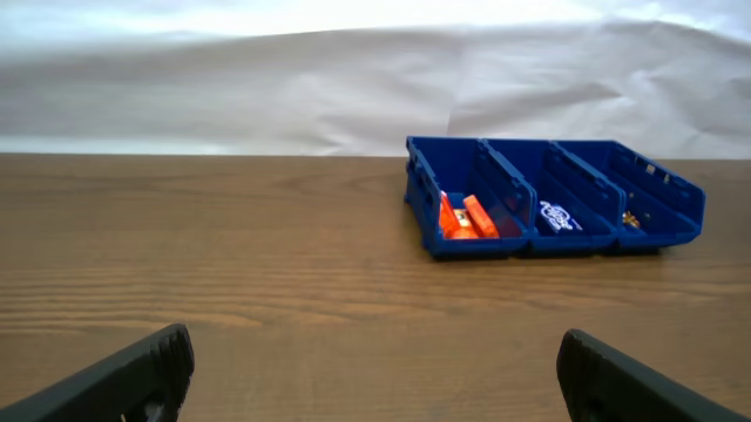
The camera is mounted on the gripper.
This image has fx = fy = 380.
In this image, the blue box at [588, 176] sits on the gripper's right.
Along the tool axis, the blue box at [588, 176] sits beyond the tool tip by thirty-five centimetres.
